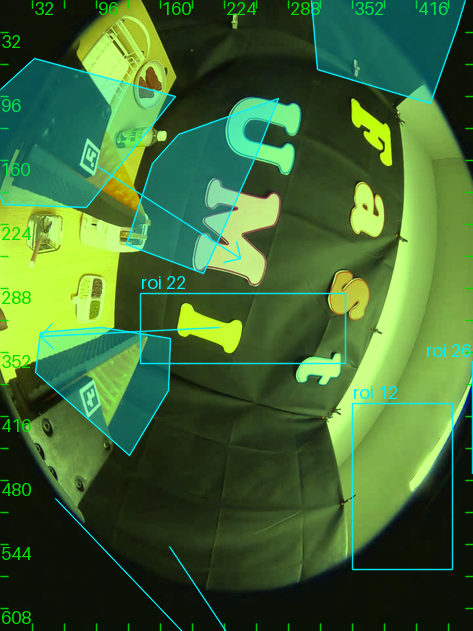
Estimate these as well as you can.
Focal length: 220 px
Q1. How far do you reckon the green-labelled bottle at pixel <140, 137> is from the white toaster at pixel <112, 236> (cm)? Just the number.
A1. 27.0

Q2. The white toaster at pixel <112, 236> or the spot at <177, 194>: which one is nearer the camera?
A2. white toaster at pixel <112, 236>

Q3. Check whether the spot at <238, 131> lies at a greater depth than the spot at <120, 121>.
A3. yep

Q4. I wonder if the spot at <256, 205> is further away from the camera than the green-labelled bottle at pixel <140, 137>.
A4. yep

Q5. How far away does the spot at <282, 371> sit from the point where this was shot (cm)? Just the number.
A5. 95.5

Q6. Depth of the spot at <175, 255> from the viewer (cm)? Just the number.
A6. 72.8

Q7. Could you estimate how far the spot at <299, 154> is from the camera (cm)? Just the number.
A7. 58.0

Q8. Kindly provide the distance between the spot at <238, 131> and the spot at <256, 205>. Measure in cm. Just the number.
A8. 28.5

